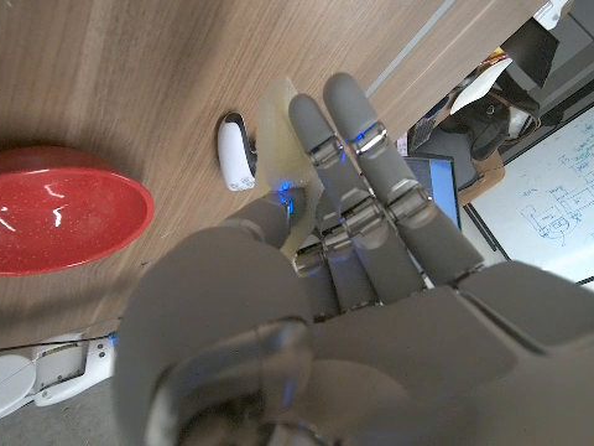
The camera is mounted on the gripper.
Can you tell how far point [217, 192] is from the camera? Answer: Approx. 45.3 centimeters.
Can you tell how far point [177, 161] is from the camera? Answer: Approx. 34.8 centimeters.
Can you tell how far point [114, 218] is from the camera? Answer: Approx. 32.4 centimeters.
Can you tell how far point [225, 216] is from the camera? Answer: Approx. 53.6 centimeters.
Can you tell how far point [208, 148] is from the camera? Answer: Approx. 35.7 centimeters.
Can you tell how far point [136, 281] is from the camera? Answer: Approx. 57.7 centimeters.
